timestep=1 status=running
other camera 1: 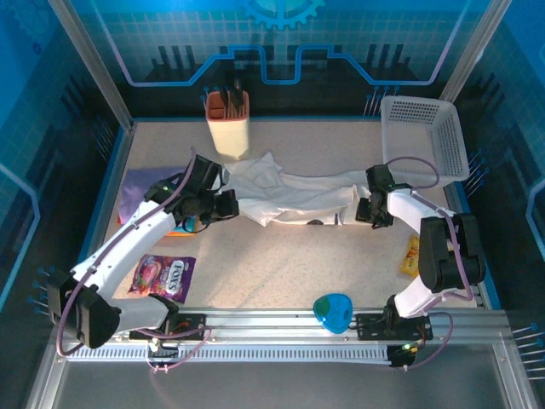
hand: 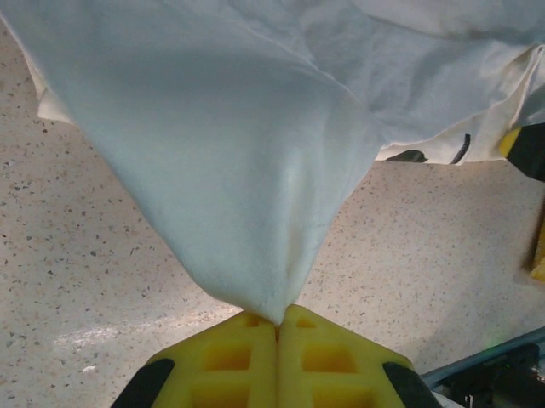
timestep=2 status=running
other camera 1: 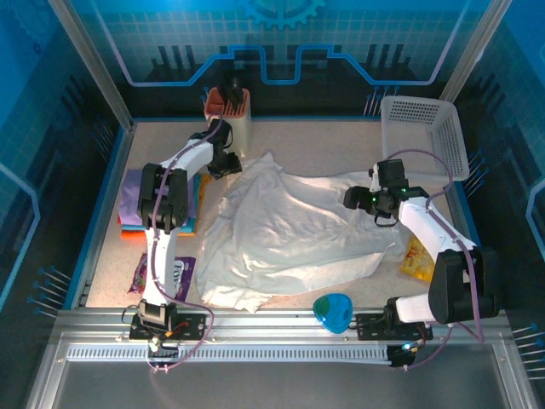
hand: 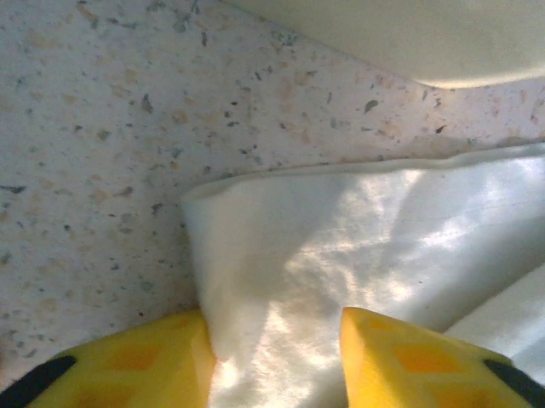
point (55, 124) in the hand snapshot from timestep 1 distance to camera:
21.0 centimeters
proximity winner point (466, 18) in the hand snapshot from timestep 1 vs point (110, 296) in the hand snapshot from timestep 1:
point (110, 296) in the hand snapshot from timestep 1
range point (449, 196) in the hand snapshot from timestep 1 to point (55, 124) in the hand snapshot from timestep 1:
38.5 centimeters
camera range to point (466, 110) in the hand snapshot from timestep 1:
36.2 centimeters
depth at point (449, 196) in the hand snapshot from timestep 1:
38.0 centimeters
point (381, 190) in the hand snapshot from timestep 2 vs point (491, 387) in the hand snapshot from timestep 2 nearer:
point (491, 387) in the hand snapshot from timestep 2
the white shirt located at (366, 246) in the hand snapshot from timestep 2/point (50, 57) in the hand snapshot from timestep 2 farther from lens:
the white shirt located at (366, 246) in the hand snapshot from timestep 2
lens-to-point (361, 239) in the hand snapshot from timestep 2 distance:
9.8 centimeters
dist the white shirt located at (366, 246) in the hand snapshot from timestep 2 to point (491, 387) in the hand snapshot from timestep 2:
4.9 centimeters
